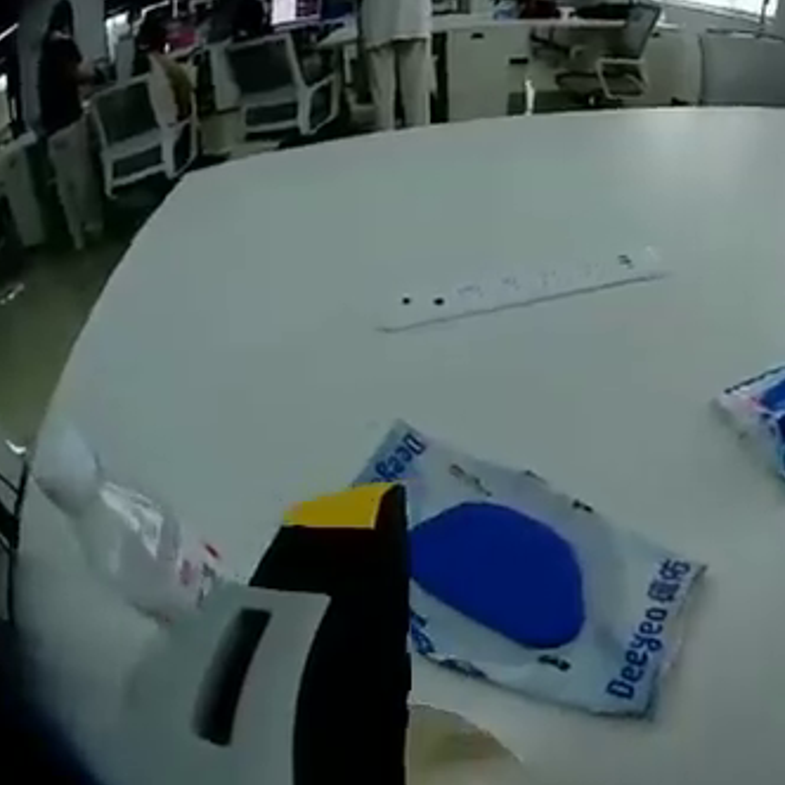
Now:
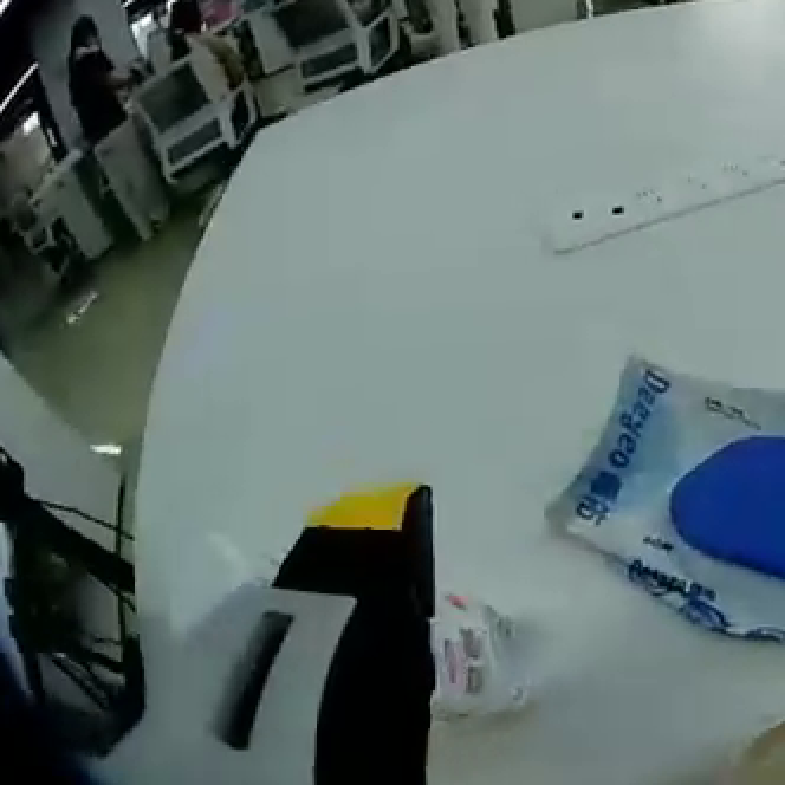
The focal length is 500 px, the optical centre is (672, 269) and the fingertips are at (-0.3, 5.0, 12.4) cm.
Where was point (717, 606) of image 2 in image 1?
[426, 633]
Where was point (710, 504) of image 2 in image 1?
[434, 552]
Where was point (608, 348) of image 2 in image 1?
[384, 412]
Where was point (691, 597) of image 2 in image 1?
[408, 621]
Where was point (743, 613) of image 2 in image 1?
[448, 645]
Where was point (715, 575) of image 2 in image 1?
[431, 609]
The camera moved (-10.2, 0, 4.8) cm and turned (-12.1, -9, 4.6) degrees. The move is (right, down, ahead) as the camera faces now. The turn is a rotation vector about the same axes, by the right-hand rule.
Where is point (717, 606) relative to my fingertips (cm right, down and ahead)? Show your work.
Match in image 1: (426, 633)
Lens distortion: too large to triangulate
Depth ≈ 19.1 cm
Right of the camera ≈ 2.1 cm
Down from the camera ≈ 15.5 cm
Offset = (right, down, depth) - fingertips = (2.1, 15.5, 19.1) - (-0.3, 5.0, 12.4) = (2.4, 10.5, 6.7) cm
Between the fingers? no
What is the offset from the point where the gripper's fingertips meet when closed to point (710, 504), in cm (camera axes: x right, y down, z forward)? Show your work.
Match in image 1: (434, 552)
Lens distortion: too large to triangulate
Depth ≈ 22.4 cm
Right of the camera ≈ 1.9 cm
Down from the camera ≈ 11.5 cm
Offset = (right, down, depth) - fingertips = (1.9, 11.5, 22.4) - (-0.3, 5.0, 12.4) = (2.2, 6.5, 10.0) cm
Between the fingers? no
